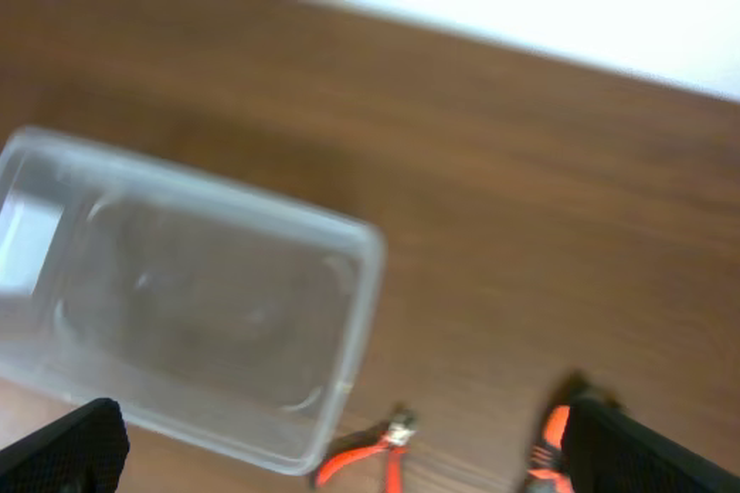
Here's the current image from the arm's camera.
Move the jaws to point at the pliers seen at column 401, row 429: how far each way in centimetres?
5.5 to the right / 24.4 down
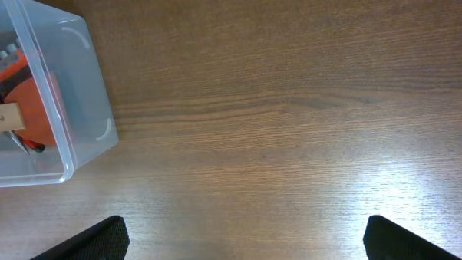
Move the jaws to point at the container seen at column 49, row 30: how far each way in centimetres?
19.3 to the left / 6.6 up
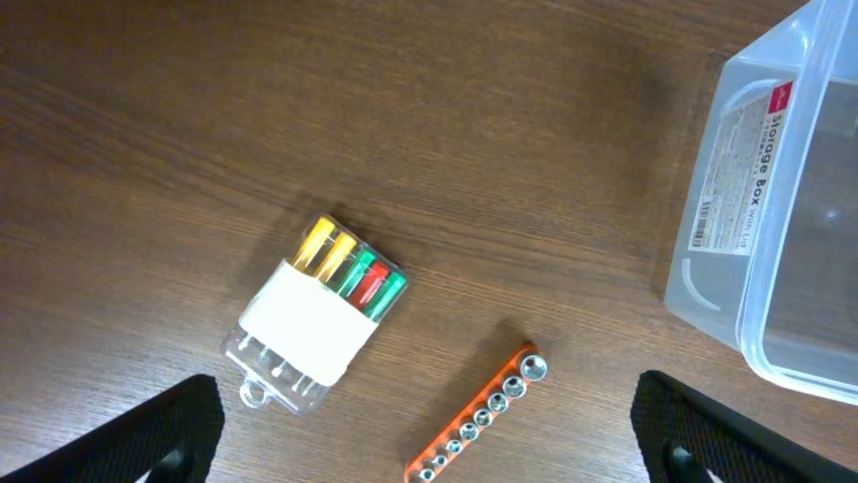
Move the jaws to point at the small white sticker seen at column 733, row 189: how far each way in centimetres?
15.1 to the right / 0.1 up
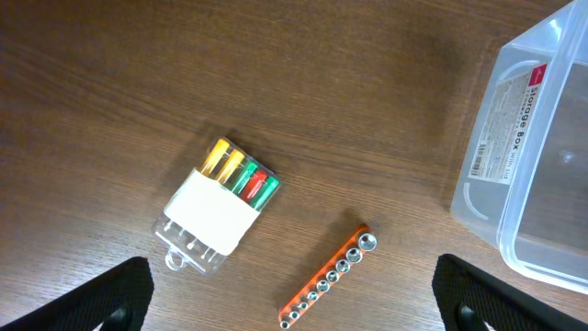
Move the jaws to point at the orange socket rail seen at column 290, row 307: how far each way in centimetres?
0.4 to the left / 16.6 down
